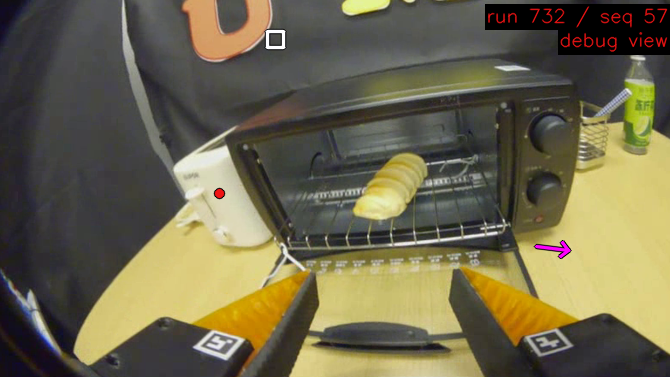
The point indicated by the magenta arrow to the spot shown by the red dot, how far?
About 40.1 cm, straight-line.
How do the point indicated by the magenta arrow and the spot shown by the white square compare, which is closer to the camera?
The point indicated by the magenta arrow, it seems.
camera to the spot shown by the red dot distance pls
Estimated at 31.9 cm.
